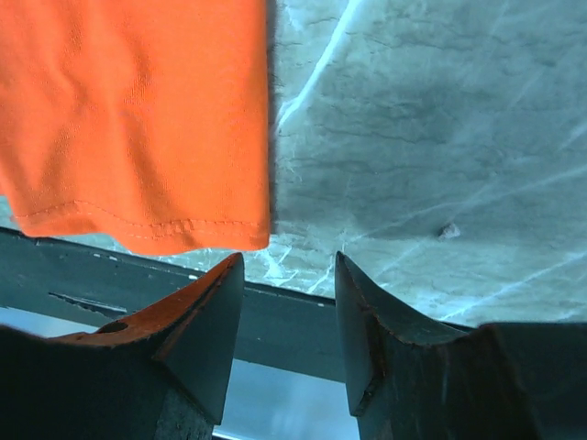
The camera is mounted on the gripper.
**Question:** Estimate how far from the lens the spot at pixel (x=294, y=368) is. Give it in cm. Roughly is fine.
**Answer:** 29 cm

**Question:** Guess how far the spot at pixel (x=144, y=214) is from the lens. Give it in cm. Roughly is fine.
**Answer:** 15 cm

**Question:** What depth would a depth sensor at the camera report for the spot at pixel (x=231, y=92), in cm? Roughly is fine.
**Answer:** 11 cm

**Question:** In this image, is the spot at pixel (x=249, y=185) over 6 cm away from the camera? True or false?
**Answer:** true

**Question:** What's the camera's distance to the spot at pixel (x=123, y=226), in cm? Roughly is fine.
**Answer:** 16 cm

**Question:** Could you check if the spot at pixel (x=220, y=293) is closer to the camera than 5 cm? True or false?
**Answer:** false

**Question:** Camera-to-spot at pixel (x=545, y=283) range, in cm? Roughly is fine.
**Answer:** 16 cm

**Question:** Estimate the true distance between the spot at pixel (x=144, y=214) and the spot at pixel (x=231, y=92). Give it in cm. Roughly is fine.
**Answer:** 7 cm

